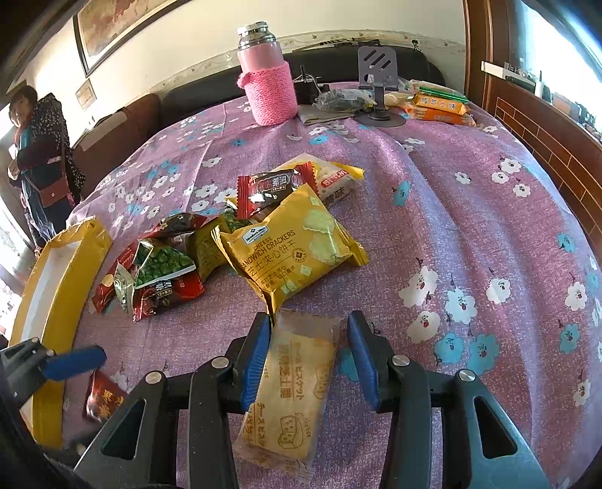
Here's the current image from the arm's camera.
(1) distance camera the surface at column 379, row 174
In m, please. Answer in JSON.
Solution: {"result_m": 0.201}
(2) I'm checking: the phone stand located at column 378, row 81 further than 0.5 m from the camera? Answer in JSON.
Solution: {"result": false}
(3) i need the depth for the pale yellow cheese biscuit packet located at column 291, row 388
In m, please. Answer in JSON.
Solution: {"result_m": 0.104}
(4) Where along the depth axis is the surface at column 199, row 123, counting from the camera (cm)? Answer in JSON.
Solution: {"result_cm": 45.8}
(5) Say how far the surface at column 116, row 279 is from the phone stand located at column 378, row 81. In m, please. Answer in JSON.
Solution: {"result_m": 0.398}
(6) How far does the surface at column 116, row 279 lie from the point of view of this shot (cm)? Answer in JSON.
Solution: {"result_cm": 15.0}
